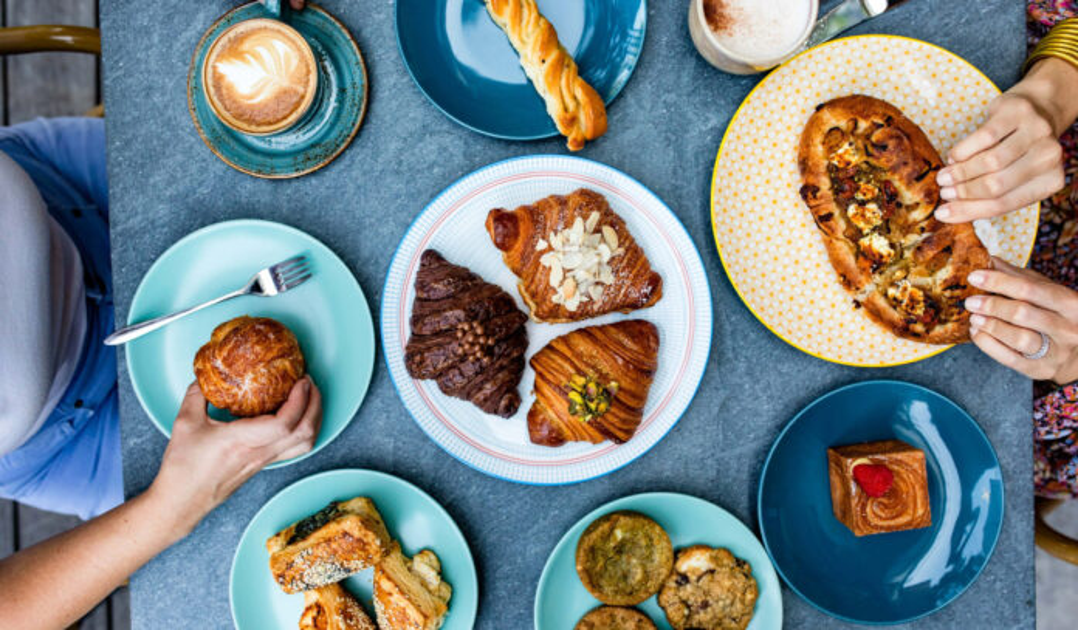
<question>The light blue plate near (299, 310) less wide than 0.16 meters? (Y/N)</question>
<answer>N</answer>
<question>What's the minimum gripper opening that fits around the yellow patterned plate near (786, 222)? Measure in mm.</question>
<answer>Probably around 268 millimeters.</answer>
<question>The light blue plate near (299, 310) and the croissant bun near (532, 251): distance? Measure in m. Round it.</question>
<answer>Just about 0.20 meters.</answer>
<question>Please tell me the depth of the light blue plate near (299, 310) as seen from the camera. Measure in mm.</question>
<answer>Approximately 681 millimeters.</answer>
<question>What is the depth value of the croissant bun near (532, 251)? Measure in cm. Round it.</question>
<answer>That's 66 centimeters.</answer>
